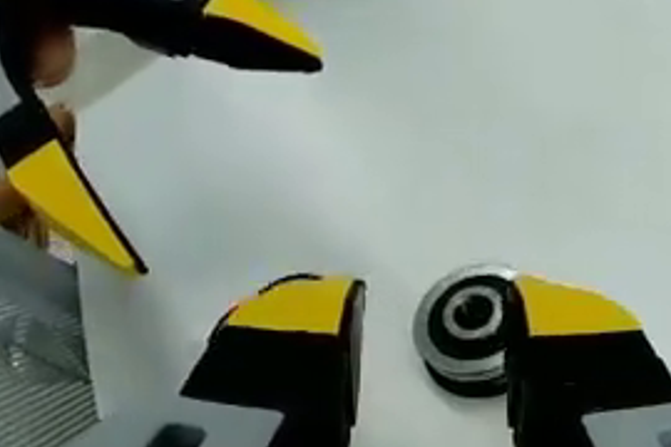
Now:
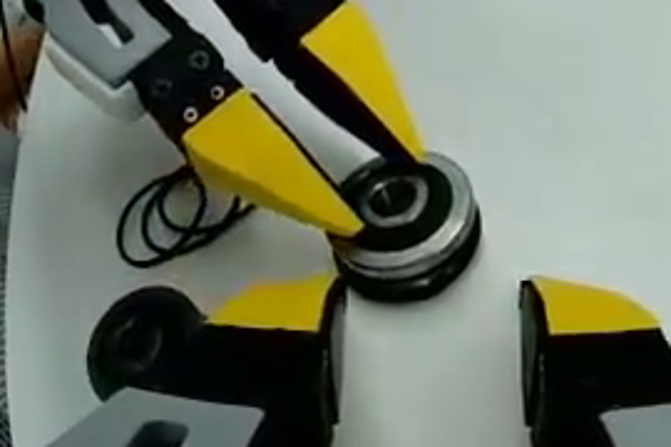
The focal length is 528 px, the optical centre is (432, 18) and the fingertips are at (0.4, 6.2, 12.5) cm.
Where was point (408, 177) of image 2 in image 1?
[485, 291]
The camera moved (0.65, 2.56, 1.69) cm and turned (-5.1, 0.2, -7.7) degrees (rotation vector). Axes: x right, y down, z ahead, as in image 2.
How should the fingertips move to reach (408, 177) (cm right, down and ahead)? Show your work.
Match in image 1: (485, 291)
Lens distortion: too large to triangulate
Depth by eye ≈ 14.0 cm
Right of the camera ≈ -0.6 cm
Down from the camera ≈ 4.4 cm
From the fingertips = (right, down, depth) - fingertips = (-0.6, 4.4, 14.0) - (0.4, 6.2, 12.5) = (-1.0, -1.8, 1.5) cm
Between the fingers? no
